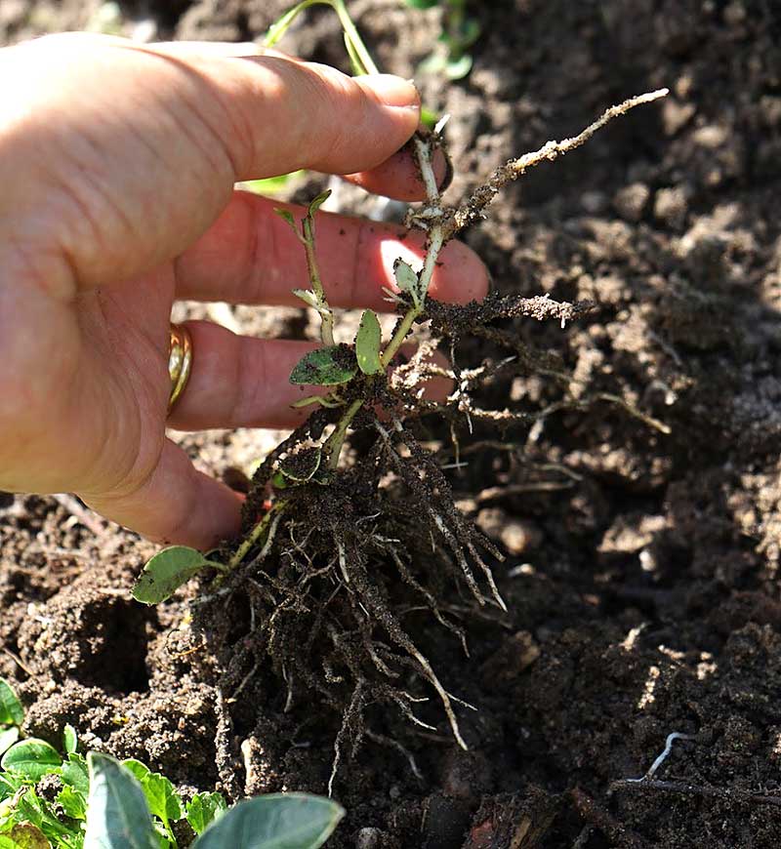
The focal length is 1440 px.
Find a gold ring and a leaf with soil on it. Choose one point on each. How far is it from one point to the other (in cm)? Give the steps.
Gold ring: pixel (179, 361), depth: about 31.5 cm
Leaf with soil on it: pixel (169, 573), depth: about 29.0 cm
Offset across the image: about 4.4 cm
Depth offset = 31.5 - 29.0 = 2.5 cm
Straight-line distance = sqrt(offset across the image^2 + depth offset^2) = sqrt(4.4^2 + 2.5^2) = 5.1 cm
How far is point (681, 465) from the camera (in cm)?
35.2
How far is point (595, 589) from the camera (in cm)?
34.0
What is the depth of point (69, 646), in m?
0.305
